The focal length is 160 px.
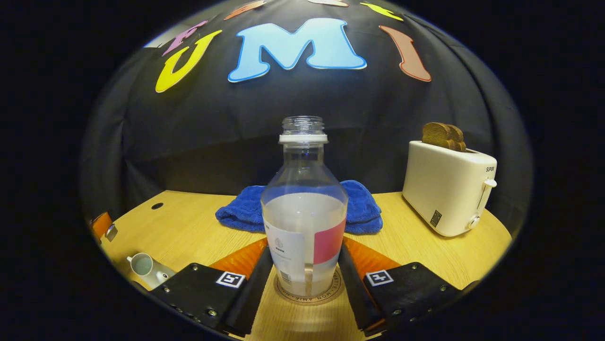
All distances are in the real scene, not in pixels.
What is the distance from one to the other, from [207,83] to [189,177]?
337 millimetres

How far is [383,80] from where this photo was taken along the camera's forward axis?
0.853ft

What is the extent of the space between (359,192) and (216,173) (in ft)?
1.227

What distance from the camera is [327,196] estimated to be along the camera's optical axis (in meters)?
0.085

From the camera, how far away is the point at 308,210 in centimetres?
7.9

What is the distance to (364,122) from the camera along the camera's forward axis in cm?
30.2

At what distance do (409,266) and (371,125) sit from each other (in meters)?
0.322

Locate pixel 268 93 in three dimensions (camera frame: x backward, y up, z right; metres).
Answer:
(-0.288, 0.207, -0.081)

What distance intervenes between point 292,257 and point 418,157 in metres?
0.295

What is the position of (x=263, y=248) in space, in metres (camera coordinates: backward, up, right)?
(-0.108, -0.070, -0.034)

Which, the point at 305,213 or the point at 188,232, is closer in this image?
the point at 305,213

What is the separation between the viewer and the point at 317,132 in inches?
3.42

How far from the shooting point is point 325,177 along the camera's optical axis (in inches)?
3.63

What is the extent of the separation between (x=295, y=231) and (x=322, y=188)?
0.032 metres

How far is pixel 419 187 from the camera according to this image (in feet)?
0.763

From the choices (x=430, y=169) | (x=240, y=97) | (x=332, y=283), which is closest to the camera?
(x=332, y=283)

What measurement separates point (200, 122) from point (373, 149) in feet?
1.490

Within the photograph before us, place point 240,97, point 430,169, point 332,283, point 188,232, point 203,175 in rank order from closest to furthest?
1. point 332,283
2. point 430,169
3. point 188,232
4. point 240,97
5. point 203,175

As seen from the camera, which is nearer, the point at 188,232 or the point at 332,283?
the point at 332,283

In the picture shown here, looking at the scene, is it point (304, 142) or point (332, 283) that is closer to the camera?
point (304, 142)

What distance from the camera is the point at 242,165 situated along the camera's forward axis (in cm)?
35.5

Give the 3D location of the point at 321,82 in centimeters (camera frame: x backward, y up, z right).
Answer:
(-27.4, 23.2, 3.9)

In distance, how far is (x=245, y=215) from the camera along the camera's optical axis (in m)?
0.244
